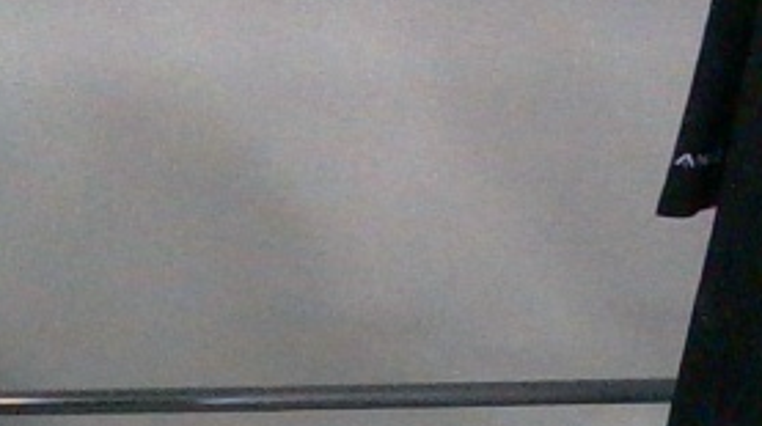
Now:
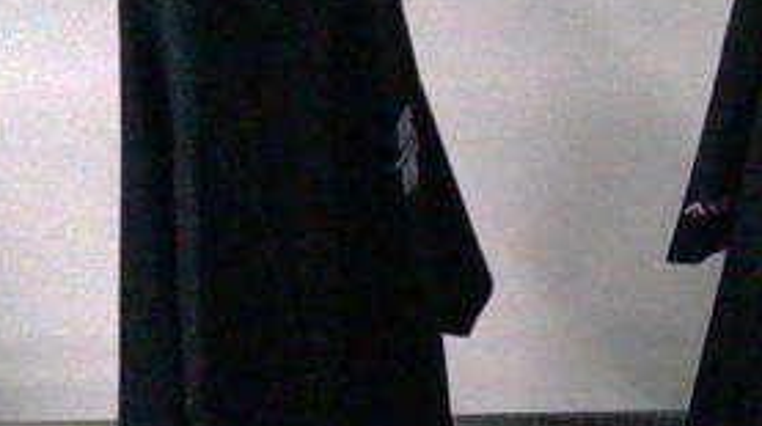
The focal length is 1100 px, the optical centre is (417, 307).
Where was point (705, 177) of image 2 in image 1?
[695, 129]
